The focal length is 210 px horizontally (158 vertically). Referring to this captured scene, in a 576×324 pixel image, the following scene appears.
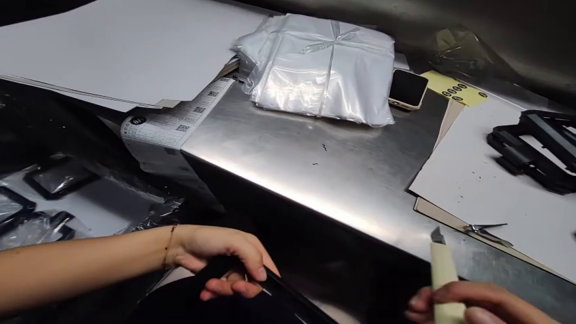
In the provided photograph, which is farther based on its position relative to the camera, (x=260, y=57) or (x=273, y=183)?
(x=260, y=57)

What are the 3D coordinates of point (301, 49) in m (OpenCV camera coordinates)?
(0.020, -0.240, 0.341)

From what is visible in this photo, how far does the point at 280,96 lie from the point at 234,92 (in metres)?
0.08

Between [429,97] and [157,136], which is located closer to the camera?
[157,136]

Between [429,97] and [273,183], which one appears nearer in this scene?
[273,183]

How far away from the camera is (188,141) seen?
0.852 feet

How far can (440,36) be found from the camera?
479 mm

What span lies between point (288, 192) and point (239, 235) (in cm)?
8.5

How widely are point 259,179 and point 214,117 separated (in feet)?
0.48

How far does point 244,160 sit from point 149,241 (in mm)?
146

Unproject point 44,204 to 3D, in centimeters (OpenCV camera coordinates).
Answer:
(-63.3, 14.8, 47.7)

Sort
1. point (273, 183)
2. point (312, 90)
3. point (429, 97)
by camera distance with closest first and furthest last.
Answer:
point (273, 183) < point (312, 90) < point (429, 97)

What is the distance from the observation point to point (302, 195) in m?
0.25

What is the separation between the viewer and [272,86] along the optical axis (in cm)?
32.4

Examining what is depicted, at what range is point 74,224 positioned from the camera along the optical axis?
48.5 cm

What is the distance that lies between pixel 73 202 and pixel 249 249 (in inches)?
25.90

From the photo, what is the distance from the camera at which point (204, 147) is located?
0.26 meters

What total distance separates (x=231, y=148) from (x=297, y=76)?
0.615 ft

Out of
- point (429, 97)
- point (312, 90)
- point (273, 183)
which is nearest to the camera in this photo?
point (273, 183)

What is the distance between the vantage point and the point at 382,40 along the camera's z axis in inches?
15.42

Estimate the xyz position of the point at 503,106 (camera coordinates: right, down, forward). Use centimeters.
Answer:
(41.1, -14.3, 45.6)

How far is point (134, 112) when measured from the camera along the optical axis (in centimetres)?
26.3

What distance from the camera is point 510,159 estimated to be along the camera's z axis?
0.34 m
